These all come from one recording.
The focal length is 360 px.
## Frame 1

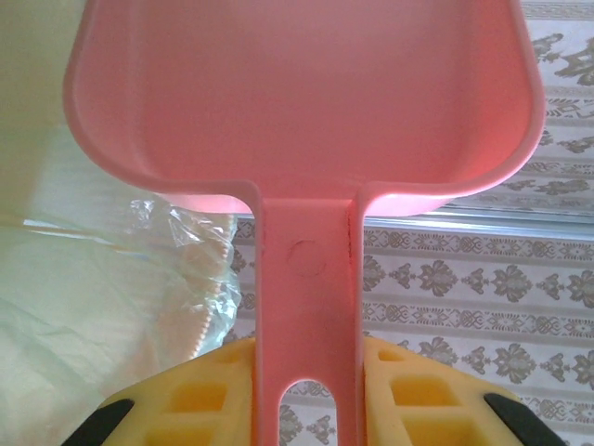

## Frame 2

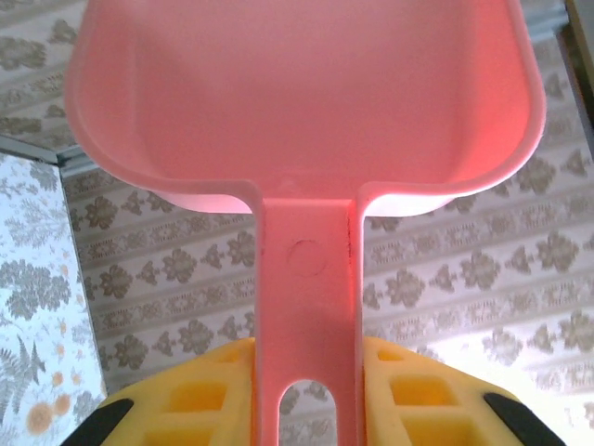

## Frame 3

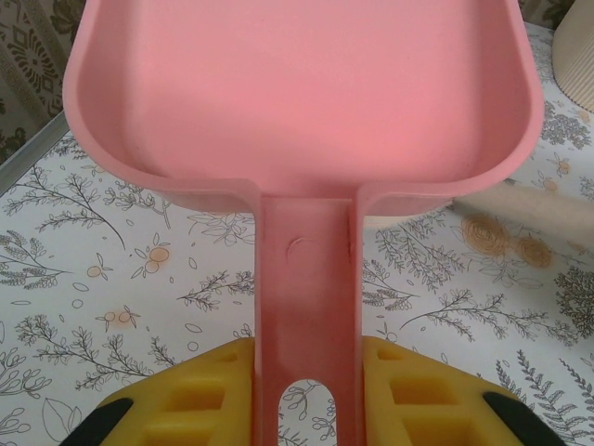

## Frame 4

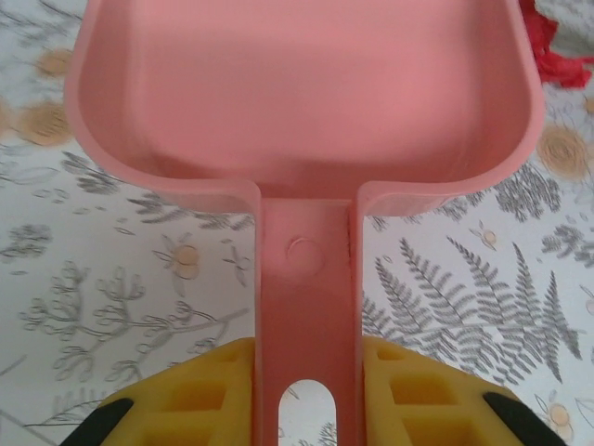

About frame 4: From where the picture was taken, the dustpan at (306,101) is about 12.8 cm away.
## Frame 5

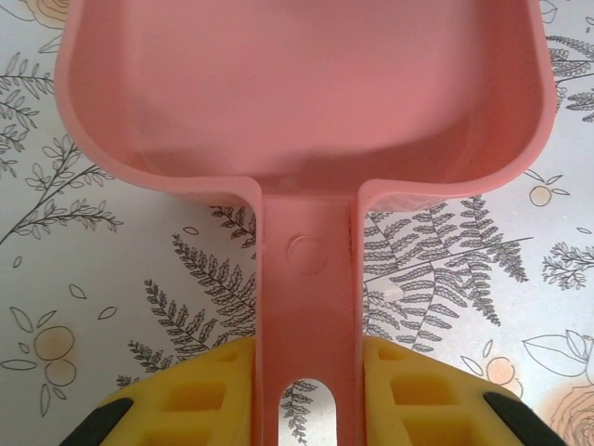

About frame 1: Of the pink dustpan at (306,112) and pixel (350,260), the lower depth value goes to pixel (350,260).
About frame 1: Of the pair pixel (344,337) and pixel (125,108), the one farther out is pixel (125,108).
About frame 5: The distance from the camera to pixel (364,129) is 12.6 cm.
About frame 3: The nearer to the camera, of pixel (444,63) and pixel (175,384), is pixel (175,384).
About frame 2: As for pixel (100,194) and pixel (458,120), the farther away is pixel (100,194).
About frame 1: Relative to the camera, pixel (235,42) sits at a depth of 13.1 cm.
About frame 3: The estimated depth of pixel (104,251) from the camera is 25.0 cm.
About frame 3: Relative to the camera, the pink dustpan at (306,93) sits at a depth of 12.9 cm.
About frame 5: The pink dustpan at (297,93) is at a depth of 12.6 cm.
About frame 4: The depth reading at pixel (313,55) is 13.1 cm.
